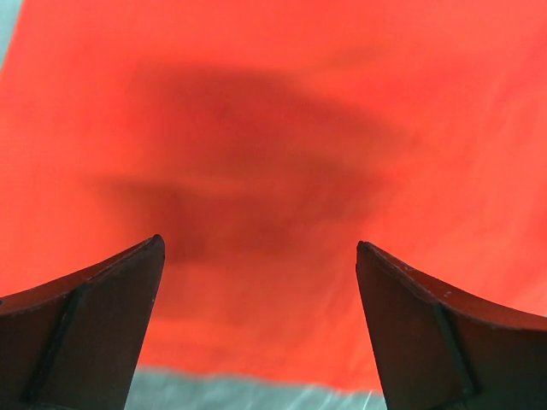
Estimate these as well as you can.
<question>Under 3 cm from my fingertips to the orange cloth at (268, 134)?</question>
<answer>No</answer>
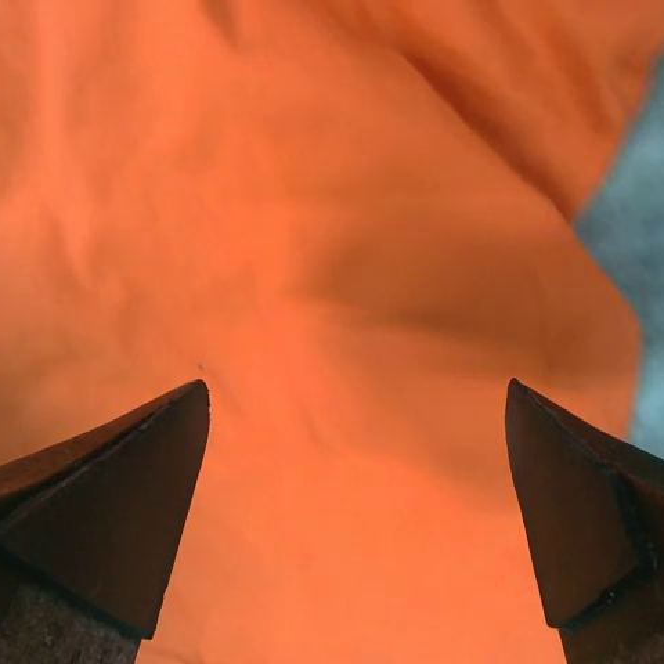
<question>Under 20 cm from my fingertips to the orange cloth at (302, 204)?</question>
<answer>Yes</answer>
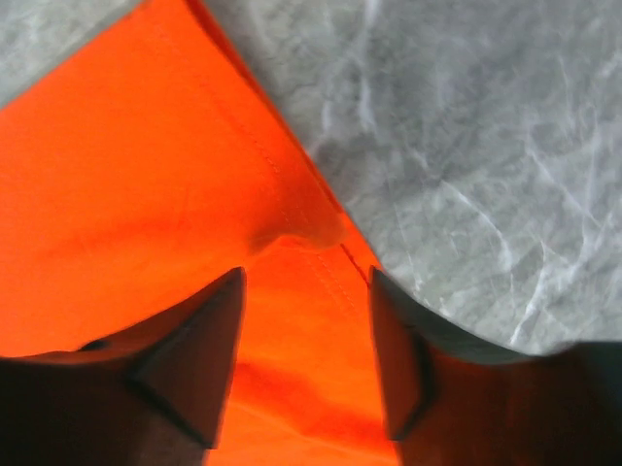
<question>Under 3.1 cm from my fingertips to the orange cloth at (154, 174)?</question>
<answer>No</answer>
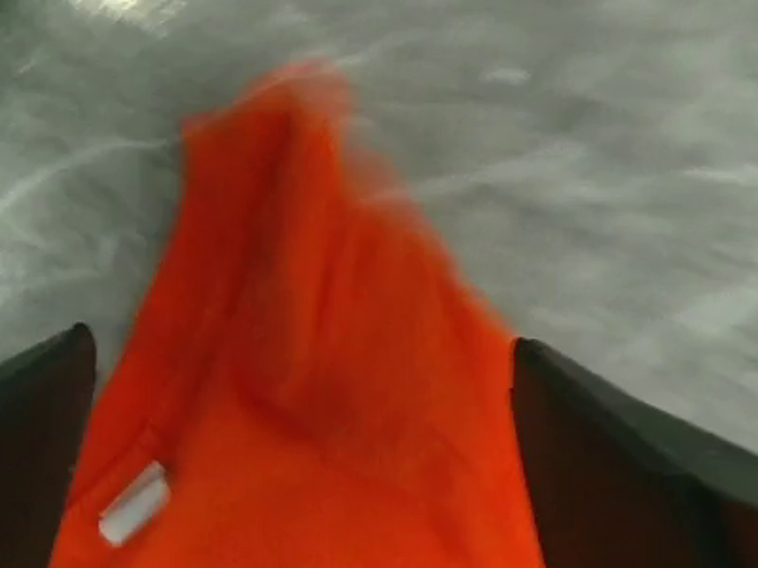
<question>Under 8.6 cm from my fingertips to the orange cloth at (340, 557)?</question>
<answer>No</answer>
